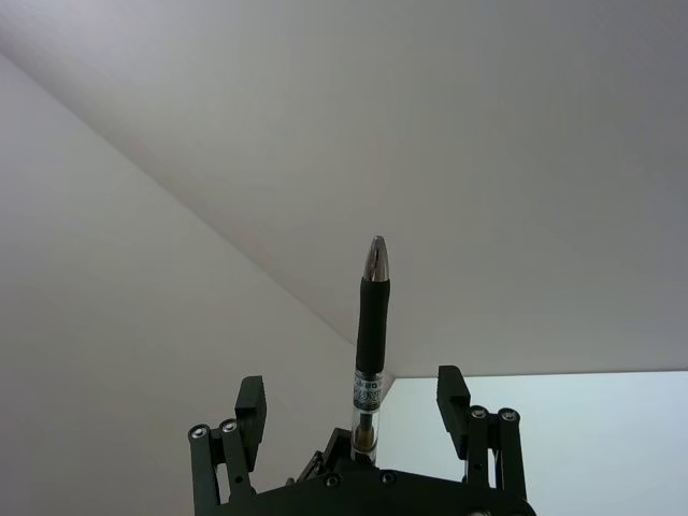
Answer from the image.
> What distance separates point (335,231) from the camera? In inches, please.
Point (335,231) sits about 21.5in away.
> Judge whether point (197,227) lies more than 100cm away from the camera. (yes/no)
no
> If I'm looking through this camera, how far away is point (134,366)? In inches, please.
Roughly 25.0in from the viewpoint.
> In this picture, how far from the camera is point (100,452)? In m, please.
That's 0.591m.
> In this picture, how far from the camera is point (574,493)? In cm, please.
Depth: 40.1cm.
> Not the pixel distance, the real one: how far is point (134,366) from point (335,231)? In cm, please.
Around 37.4cm.
